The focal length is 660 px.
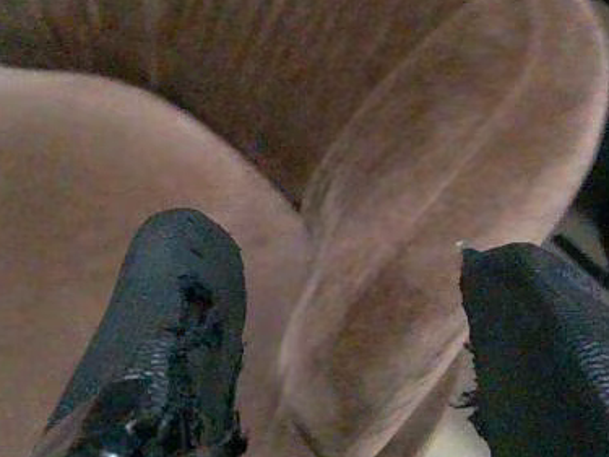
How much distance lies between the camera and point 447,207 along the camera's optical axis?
47.8cm

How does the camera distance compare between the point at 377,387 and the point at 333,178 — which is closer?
the point at 377,387

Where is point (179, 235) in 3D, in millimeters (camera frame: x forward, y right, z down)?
(85, -16, 1)

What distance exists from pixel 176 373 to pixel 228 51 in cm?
78.1

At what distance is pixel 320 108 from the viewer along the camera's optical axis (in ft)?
2.397

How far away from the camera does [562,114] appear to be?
1.708 ft

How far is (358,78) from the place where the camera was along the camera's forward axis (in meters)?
0.692

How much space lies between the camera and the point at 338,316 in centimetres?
49.9

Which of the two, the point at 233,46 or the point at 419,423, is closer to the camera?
the point at 419,423

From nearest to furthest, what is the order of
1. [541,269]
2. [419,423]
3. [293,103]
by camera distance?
[541,269], [419,423], [293,103]

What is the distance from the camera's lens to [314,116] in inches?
29.05

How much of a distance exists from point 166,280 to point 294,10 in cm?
72.1

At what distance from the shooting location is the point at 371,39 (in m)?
0.686

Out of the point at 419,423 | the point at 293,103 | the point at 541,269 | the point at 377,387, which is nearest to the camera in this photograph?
the point at 541,269

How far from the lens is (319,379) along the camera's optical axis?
521mm

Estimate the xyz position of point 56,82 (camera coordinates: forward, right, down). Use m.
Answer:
(0.841, -0.319, -0.187)

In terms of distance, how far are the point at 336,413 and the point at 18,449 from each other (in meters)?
0.235

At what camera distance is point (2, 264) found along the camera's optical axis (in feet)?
1.887

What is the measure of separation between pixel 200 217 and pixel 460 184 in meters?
0.412

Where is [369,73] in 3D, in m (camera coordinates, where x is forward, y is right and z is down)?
(0.682, 0.067, -0.160)

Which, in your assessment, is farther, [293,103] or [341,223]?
[293,103]

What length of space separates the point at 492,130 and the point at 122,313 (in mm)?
471

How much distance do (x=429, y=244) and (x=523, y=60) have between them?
0.641ft
